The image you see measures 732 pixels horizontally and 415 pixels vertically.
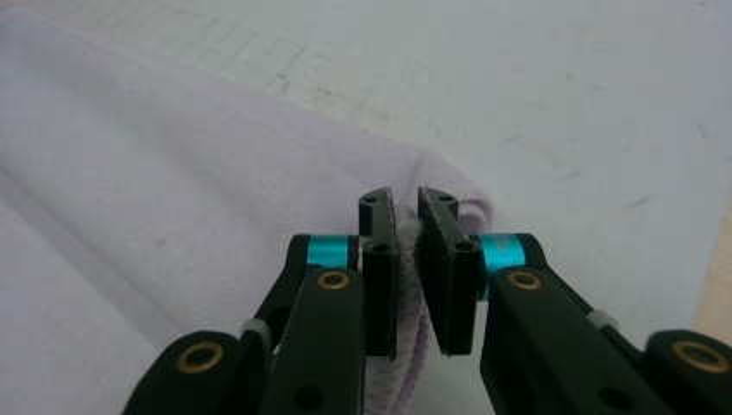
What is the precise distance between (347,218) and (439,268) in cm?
5.2

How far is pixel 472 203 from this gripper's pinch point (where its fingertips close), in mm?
35

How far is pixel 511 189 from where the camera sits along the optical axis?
0.142 meters

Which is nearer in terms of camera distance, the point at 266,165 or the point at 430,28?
the point at 266,165

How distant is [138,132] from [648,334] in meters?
0.217

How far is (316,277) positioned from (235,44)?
0.202 m

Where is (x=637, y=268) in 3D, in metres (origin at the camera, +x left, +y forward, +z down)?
(-0.088, 0.120, 0.020)

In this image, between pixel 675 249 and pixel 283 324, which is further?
pixel 675 249

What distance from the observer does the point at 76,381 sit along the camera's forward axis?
0.447 feet

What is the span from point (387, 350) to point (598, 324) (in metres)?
0.040

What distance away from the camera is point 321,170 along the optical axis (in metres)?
0.140

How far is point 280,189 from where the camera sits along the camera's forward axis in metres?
0.134

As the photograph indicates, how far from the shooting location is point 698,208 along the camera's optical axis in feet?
0.413

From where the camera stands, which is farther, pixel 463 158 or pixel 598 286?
pixel 463 158

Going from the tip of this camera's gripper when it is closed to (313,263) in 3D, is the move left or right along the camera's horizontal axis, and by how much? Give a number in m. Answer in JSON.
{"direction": "left", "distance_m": 0.020}

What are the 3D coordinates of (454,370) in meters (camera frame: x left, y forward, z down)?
(-0.026, 0.110, 0.048)

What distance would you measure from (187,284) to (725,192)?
0.191m

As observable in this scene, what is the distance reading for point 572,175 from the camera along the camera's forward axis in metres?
0.140

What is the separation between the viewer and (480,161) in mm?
150

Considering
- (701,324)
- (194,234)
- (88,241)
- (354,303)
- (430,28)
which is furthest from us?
(430,28)

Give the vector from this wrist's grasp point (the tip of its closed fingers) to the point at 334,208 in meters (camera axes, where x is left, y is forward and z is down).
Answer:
(0.020, 0.017, -0.006)

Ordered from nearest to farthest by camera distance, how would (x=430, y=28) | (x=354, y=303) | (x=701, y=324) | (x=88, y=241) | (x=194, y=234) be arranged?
(x=354, y=303), (x=701, y=324), (x=194, y=234), (x=88, y=241), (x=430, y=28)

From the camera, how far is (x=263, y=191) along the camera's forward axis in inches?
5.35

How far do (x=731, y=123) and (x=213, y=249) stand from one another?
0.199m

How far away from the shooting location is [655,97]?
15.1cm

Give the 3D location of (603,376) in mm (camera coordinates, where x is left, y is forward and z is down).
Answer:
(-31, 49, 22)

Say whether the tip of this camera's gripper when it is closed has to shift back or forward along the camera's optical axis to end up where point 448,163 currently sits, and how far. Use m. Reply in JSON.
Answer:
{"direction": "forward", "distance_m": 0.040}
